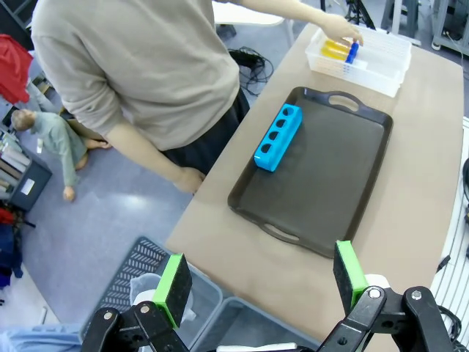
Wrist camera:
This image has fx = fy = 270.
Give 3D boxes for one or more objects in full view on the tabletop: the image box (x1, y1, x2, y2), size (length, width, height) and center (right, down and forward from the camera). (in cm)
- dark brown serving tray: [228, 87, 393, 257], [41.8, 28.4, 1.7], [20.3, -4.4, 60.7] cm

